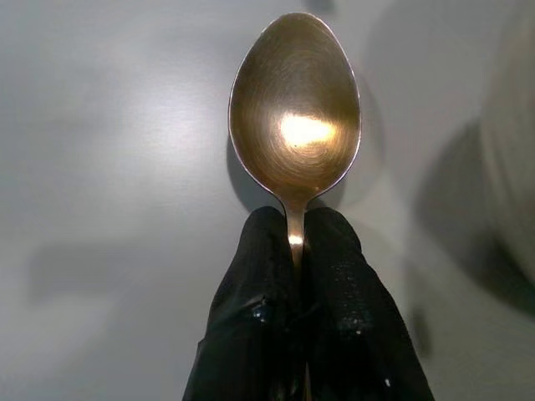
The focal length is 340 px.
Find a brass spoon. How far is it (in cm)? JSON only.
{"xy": [293, 99], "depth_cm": 10.8}
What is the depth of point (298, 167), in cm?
10.5
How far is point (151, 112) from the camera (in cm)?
12.2
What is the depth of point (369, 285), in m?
0.067
